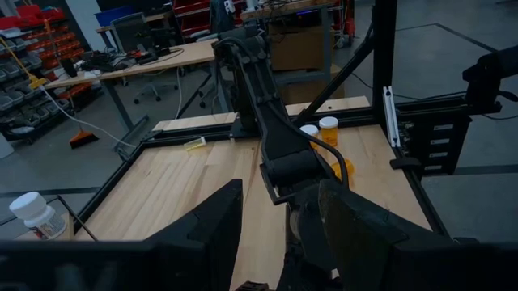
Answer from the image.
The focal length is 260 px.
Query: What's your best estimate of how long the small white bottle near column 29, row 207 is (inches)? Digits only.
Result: 2.8
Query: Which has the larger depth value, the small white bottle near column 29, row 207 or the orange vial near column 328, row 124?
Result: orange vial
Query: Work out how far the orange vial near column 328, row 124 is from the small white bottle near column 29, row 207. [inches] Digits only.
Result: 23.0
